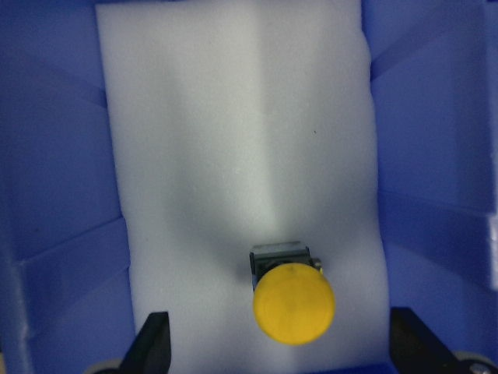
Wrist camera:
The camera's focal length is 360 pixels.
Distance from the fingertips to the yellow button at (x=294, y=301): 1 cm.
